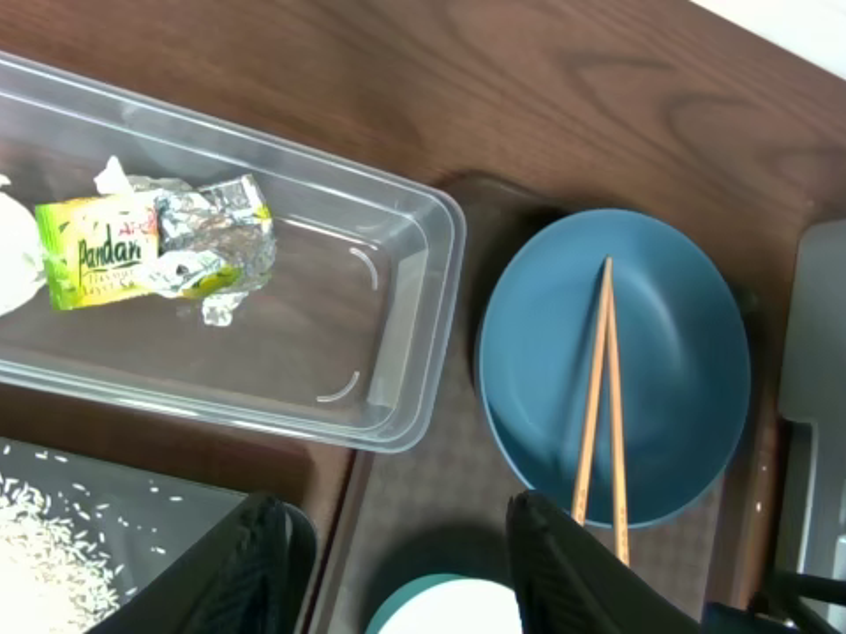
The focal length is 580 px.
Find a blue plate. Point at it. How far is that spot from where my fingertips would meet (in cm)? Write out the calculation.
Where the fingertips would meet: pixel (386, 520), depth ≈ 9.5 cm
Blue plate: pixel (682, 342), depth ≈ 41.3 cm
Forward = object depth - fingertip depth = 41.3 - 9.5 = 31.8 cm
Right of the fingertips ≈ 21.1 cm
Down from the fingertips ≈ -1.6 cm
Distance = sqrt(forward^2 + right^2 + down^2) = sqrt(31.8^2 + 21.1^2 + (-1.6)^2) = 38.2 cm
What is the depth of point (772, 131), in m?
0.482
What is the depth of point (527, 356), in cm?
39.5
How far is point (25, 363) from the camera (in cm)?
31.6
